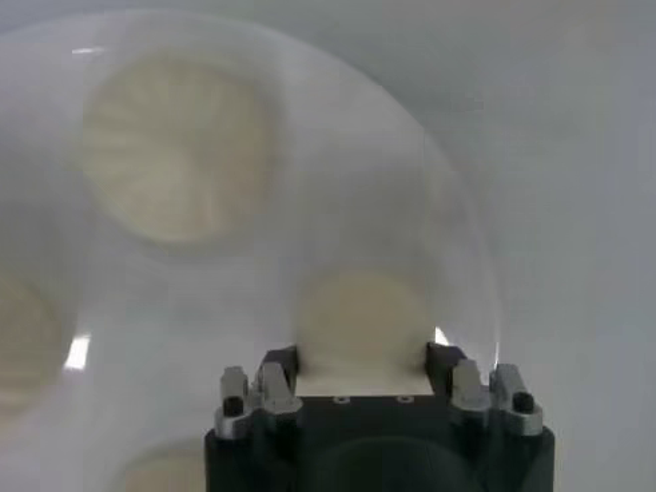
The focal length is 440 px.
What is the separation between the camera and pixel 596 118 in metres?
0.273

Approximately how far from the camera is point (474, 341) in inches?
10.06

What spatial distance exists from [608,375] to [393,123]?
230mm

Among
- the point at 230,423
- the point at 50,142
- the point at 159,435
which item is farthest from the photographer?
the point at 159,435

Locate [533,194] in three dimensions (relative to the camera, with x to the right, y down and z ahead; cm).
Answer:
(12.6, -3.2, 26.6)

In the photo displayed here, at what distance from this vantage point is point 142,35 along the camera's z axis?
18.9 cm

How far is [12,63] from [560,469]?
37.9cm

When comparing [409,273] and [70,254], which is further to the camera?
[409,273]

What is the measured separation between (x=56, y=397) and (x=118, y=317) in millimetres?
45

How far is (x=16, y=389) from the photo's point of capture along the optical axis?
19.9 centimetres

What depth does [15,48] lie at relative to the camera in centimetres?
18.4

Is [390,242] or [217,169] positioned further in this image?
[390,242]

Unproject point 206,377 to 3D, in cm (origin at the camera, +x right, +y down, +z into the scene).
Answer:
(-6.1, 6.6, 22.0)

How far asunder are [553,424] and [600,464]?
57mm

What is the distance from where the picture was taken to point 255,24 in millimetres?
200

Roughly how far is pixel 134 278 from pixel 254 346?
0.067 meters

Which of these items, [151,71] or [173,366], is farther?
[173,366]

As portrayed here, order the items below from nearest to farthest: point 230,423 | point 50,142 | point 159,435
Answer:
point 230,423
point 50,142
point 159,435

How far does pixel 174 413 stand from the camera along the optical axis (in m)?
0.217

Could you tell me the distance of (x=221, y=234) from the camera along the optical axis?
0.218m

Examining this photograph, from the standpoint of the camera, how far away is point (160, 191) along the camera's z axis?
208mm

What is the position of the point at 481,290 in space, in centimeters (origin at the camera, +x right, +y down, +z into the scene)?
(9.0, 2.6, 25.4)

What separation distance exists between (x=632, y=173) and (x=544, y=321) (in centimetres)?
11.6
